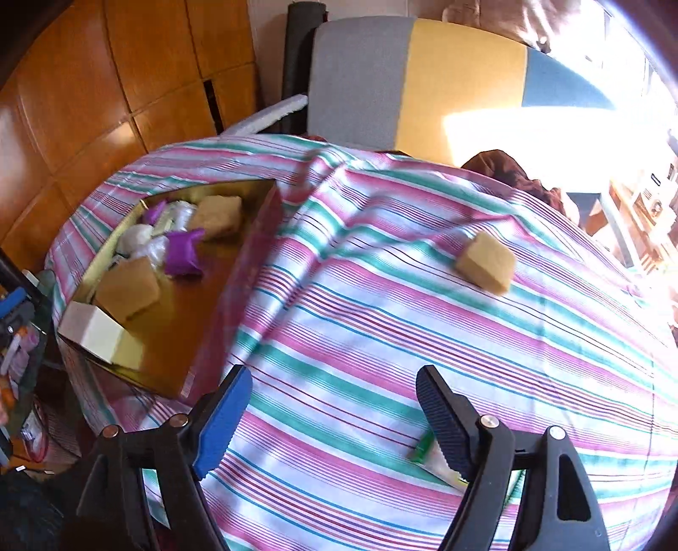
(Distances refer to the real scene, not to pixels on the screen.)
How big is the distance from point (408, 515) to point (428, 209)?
1.176 feet

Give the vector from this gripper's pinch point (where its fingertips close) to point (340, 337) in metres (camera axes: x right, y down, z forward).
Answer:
(0.005, 0.001, 0.107)

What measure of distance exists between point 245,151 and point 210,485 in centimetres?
56.1

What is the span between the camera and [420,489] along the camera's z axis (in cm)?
15.9

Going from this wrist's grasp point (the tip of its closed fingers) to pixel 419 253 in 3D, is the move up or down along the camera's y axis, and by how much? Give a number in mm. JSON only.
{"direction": "up", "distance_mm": 86}

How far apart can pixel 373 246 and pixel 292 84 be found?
1.02m

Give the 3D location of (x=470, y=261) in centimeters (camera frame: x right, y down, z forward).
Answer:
(14.7, -3.8, 24.8)

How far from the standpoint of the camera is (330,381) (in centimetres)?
21.4

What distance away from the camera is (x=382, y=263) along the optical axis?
27.5cm

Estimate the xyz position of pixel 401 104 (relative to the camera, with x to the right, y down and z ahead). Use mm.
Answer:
(225, -634, 667)

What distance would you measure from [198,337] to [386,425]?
203 mm

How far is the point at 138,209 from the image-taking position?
0.34 metres

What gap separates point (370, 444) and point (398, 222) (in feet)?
0.84

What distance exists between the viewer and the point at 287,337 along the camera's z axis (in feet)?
0.77

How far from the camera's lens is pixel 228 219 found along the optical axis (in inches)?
11.90

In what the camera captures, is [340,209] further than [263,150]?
No

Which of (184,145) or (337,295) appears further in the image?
(184,145)

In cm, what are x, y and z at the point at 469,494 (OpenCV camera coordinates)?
(3.3, 4.8, 4.3)

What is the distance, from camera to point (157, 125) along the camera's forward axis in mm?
711

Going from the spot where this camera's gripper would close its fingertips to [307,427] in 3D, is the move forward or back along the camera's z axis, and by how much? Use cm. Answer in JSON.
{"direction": "forward", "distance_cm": 6.3}

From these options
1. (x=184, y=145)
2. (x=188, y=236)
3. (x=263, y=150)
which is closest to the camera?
(x=188, y=236)

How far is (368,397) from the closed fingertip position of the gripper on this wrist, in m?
0.10

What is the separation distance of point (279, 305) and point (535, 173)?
2.905ft

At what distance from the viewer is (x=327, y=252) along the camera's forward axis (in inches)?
11.90

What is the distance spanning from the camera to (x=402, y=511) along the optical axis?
0.489ft

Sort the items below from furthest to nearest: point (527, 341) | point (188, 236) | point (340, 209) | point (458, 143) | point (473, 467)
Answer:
1. point (458, 143)
2. point (340, 209)
3. point (188, 236)
4. point (527, 341)
5. point (473, 467)

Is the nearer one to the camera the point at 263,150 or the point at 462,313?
the point at 462,313
